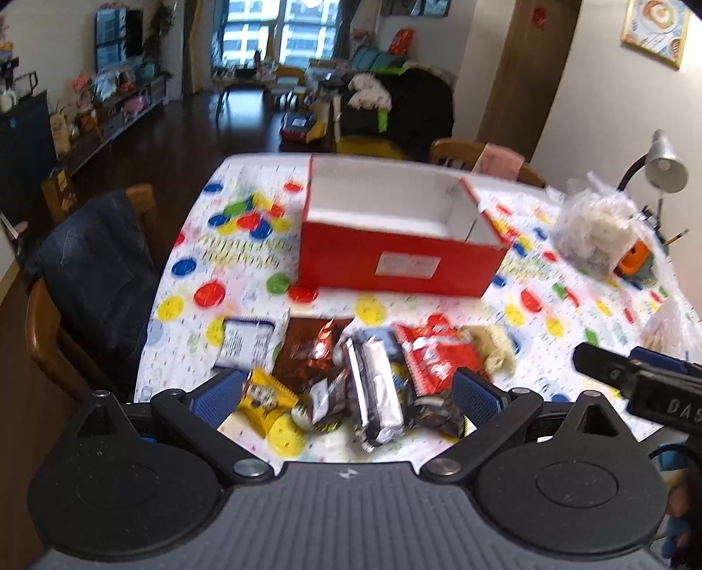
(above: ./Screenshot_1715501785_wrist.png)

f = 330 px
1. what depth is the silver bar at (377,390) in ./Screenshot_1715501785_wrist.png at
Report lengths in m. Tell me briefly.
0.313 m from the camera.
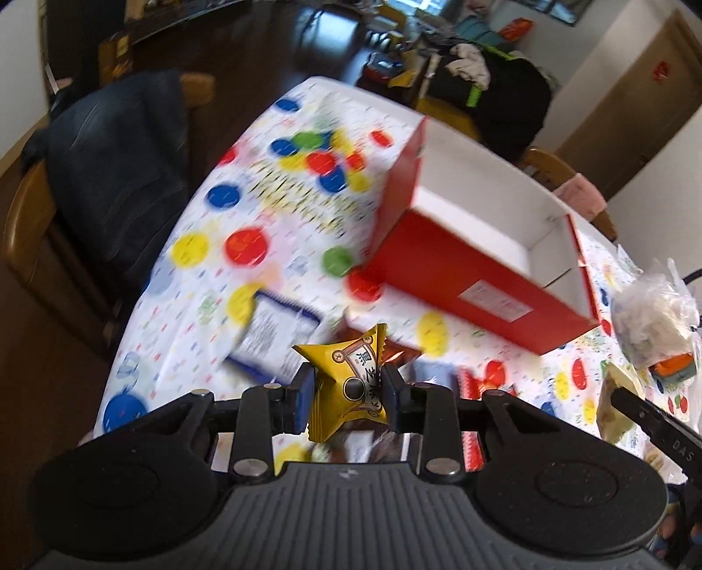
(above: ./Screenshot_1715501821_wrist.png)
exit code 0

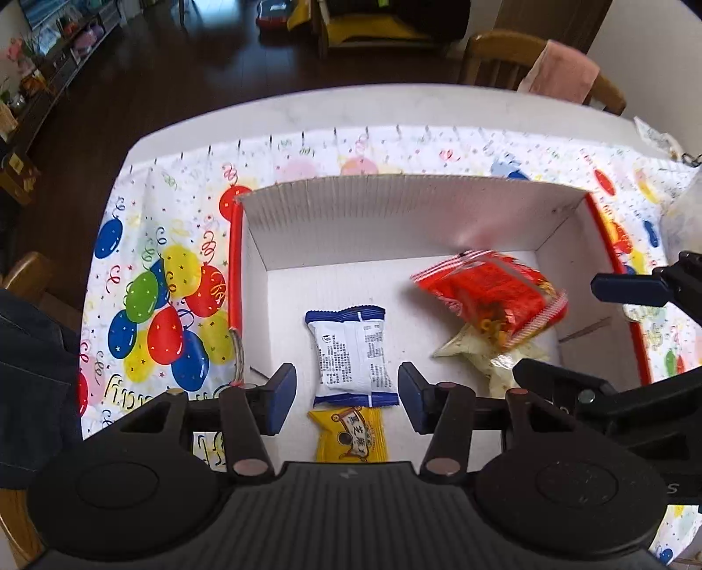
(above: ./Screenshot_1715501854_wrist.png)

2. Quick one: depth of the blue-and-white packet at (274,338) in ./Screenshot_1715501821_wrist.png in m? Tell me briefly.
0.269 m, roughly.
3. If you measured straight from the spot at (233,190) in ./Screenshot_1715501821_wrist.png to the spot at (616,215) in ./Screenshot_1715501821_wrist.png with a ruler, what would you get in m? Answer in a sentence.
I'd say 1.503 m.
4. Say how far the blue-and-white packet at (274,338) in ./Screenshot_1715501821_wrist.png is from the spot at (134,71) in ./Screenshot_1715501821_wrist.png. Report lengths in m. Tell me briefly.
About 2.350 m.
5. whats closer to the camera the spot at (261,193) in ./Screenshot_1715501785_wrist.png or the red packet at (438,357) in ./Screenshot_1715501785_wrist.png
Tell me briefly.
Closer: the red packet at (438,357) in ./Screenshot_1715501785_wrist.png
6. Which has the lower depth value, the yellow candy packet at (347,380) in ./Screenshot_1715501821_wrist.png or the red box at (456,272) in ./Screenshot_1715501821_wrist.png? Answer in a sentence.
It looks like the yellow candy packet is nearer.
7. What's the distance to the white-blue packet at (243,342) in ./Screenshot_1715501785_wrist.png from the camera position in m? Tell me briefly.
Somewhere near 0.357 m.
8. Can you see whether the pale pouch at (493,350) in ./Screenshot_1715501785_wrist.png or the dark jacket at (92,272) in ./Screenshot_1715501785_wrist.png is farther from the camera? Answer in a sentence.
The dark jacket, it's more distant.
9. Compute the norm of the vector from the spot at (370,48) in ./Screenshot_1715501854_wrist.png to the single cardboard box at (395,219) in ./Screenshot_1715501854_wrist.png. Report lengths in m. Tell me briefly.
About 1.889 m apart.
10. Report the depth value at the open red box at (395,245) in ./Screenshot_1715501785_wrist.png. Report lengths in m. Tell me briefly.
Roughly 0.400 m from the viewpoint.
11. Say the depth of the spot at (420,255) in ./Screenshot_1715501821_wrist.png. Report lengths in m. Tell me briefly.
Estimated at 0.303 m.
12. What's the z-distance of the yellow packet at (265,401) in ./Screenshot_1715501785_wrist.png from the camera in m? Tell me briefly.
Depth: 0.304 m.
